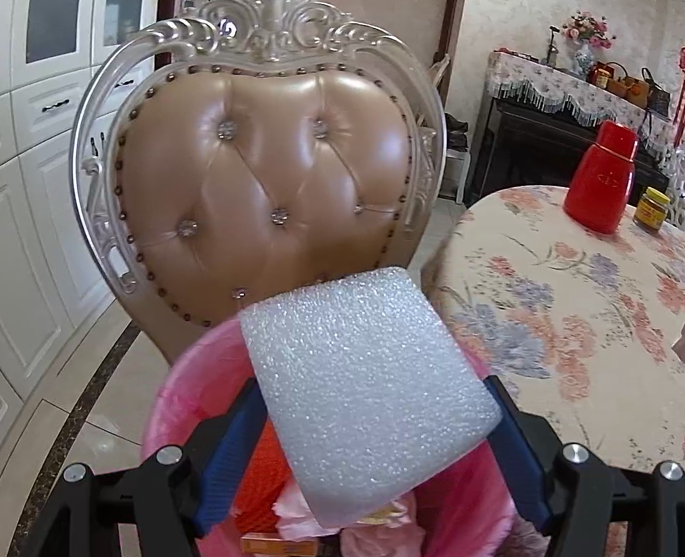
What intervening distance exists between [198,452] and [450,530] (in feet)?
0.730

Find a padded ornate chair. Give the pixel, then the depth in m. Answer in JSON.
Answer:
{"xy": [265, 183], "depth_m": 0.434}

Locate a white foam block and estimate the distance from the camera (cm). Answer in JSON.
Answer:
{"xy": [364, 393], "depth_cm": 9.3}

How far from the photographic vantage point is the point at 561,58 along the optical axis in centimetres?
195.6

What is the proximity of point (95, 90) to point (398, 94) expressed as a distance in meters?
0.422

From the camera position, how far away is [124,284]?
1.342 ft

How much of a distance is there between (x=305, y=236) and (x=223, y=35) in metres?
0.305

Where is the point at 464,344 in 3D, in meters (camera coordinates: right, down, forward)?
(0.115, 0.062, 0.323)

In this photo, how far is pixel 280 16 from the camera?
0.386m

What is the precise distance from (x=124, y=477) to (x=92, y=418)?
125.1 cm

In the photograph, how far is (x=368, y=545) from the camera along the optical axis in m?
0.244

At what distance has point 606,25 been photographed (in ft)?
5.163

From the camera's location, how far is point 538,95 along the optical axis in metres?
1.938

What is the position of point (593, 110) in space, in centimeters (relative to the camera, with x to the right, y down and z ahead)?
(174.8, -122.6, 188.5)

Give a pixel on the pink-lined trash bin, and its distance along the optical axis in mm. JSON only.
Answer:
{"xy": [177, 393], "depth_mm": 215}

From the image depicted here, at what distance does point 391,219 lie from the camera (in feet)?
1.852

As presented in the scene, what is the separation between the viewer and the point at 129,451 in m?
0.872

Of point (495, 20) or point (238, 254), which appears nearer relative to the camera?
point (238, 254)

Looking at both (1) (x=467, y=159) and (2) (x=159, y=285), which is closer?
(2) (x=159, y=285)

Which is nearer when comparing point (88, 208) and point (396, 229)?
point (88, 208)
